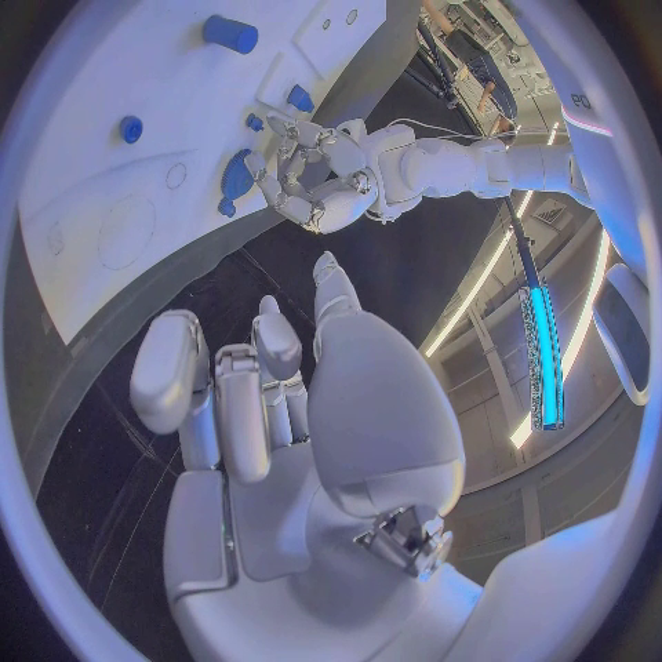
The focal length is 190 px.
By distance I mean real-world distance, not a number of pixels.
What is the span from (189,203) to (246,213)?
0.16 m

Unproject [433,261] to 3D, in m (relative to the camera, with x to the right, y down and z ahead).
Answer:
(0.653, -0.329, 0.972)

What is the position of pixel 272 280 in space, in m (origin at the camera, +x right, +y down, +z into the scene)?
(-0.299, -0.227, 1.028)

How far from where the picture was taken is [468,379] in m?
2.15

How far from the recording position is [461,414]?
207.6 cm

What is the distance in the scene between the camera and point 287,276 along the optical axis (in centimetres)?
102.5

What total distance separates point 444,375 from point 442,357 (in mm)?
266

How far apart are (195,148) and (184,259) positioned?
0.483 feet

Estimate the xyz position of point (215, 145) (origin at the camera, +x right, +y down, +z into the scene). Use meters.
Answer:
(-0.118, -0.160, 0.143)

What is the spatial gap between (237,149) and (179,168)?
0.09 metres

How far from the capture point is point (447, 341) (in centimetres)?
265.8

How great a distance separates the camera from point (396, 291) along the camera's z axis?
3.491ft

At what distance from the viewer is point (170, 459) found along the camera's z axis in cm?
49.3

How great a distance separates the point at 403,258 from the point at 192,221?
1005mm

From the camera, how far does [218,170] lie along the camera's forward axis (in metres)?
0.17

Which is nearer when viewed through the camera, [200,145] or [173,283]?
[200,145]

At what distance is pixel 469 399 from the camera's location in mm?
2032

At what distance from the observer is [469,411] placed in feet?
6.48

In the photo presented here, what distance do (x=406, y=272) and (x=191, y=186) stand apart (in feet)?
3.49
